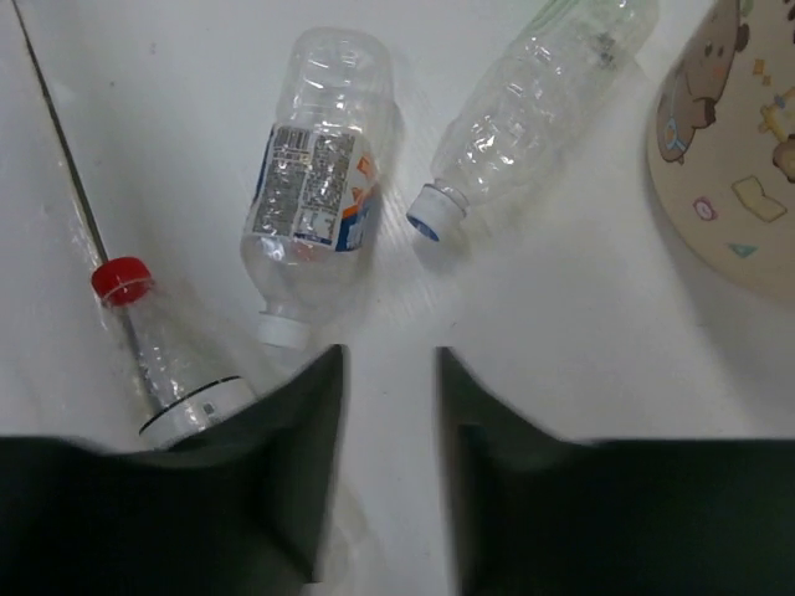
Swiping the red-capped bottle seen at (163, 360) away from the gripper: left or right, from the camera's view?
Left

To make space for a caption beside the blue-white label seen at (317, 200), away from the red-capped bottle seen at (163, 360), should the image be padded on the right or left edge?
Right

